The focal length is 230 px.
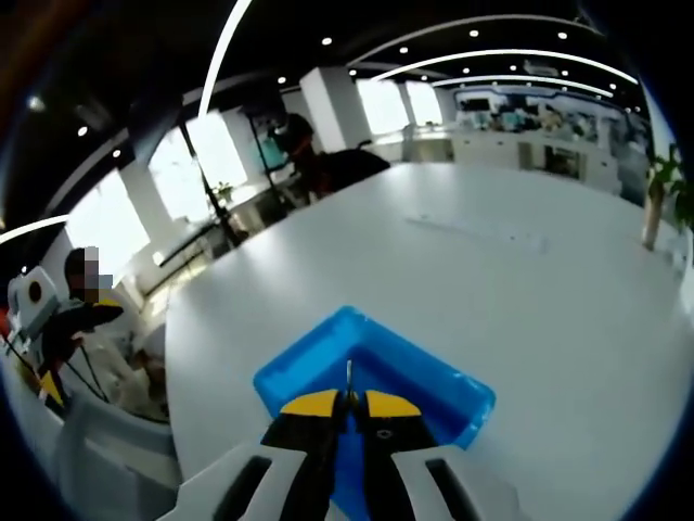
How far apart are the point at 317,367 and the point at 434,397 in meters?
0.12

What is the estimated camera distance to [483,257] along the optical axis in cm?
31.7

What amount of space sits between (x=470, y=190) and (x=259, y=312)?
0.61 meters

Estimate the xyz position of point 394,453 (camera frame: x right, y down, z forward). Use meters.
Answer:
(0.013, 0.052, 0.053)

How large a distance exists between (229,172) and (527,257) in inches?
166.35

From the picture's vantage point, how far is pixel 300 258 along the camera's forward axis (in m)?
0.48

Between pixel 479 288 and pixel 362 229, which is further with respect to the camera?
pixel 362 229

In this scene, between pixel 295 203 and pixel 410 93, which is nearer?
pixel 295 203

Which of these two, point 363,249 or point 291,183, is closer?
point 363,249

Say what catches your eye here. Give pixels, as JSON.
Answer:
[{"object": "tweezers", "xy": [348, 375]}]

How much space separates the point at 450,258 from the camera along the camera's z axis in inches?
13.33

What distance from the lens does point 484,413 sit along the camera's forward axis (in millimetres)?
111

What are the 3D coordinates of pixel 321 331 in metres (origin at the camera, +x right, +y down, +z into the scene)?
(-0.028, 0.054, 0.223)

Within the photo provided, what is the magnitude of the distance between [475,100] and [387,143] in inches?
111.87

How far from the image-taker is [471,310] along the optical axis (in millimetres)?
247

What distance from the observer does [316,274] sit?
412 mm

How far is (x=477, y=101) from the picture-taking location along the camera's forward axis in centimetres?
313.9

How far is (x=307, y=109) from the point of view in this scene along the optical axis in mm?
3422
